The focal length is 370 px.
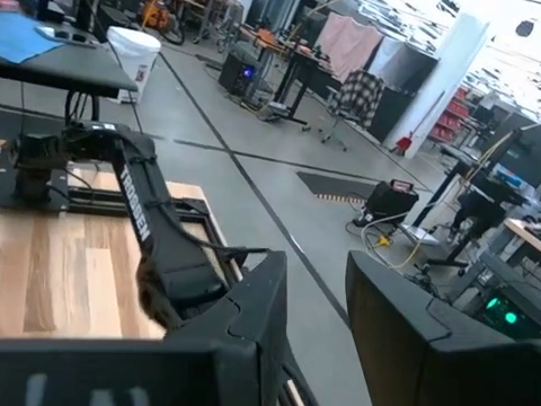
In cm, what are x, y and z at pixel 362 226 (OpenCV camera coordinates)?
(101.0, 25.4, 401.0)

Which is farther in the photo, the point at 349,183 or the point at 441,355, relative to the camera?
the point at 349,183

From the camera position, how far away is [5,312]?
55.1 cm

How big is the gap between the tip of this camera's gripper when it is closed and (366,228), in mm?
4030

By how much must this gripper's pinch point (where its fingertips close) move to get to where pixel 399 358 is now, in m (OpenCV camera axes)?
(0.010, 0.009, -0.041)

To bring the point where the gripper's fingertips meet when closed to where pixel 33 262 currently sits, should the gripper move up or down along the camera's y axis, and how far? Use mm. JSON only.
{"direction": "down", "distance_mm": 83}

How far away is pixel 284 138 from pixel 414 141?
2.447m

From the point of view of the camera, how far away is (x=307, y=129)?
6053 mm

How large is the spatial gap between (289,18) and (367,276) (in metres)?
6.329

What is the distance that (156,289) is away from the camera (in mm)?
362

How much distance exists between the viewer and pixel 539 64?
502.9 cm

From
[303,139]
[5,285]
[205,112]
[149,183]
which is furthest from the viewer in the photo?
[303,139]

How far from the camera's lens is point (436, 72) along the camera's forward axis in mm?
5927

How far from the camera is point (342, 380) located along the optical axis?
6.634ft

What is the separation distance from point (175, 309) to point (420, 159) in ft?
22.359

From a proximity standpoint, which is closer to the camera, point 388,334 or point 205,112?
point 388,334

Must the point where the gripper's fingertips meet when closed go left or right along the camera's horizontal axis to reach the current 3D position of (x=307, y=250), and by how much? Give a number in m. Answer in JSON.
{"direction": "right", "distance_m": 0.297}

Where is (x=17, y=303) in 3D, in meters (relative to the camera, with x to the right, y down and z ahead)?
(-0.387, 0.154, 0.571)

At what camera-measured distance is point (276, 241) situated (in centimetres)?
301.2

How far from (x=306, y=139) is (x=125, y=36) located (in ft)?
9.797

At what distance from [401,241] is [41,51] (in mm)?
3756

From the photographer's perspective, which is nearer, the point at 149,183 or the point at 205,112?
the point at 149,183

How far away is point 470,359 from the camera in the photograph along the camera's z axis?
1.88 inches

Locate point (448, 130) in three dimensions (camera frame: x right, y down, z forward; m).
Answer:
(3.027, -1.239, 6.163)

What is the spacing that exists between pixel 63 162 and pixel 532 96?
621.4 cm

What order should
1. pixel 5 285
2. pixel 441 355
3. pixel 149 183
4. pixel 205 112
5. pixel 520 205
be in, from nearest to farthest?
pixel 441 355
pixel 149 183
pixel 5 285
pixel 520 205
pixel 205 112

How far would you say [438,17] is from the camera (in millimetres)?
5936
